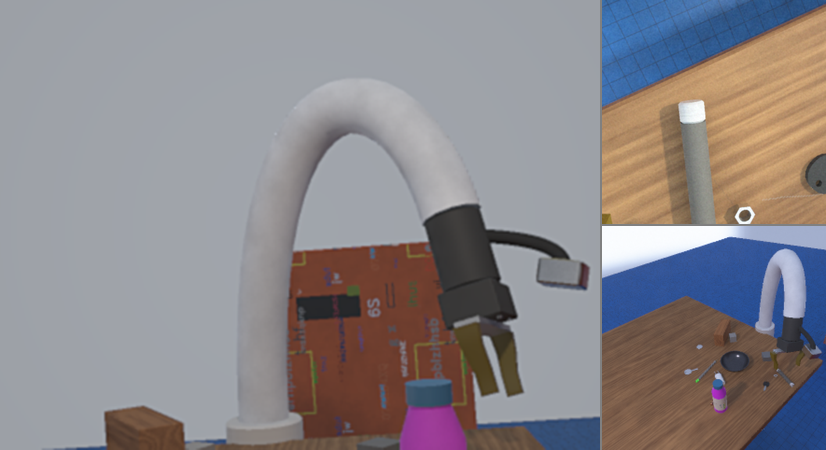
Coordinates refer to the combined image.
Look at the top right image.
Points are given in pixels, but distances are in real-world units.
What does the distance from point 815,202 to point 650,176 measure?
0.10m

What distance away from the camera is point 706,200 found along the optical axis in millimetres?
158

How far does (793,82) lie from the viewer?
0.17 meters

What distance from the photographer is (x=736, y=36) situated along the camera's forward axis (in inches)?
41.21

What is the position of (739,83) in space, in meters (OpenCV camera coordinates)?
(0.013, -0.015, 0.165)

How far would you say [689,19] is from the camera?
101.1 centimetres

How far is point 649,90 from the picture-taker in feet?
0.52

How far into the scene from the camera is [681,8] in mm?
1002

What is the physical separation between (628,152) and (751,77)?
73mm

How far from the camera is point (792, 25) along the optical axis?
0.544ft

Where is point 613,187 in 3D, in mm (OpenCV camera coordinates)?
(-50, 38, 161)

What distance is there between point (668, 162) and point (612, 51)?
894mm

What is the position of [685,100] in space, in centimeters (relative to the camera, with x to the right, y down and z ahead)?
(-1.5, -0.6, 16.1)

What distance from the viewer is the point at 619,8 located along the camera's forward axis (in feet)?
3.18

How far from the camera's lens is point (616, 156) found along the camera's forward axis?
159mm
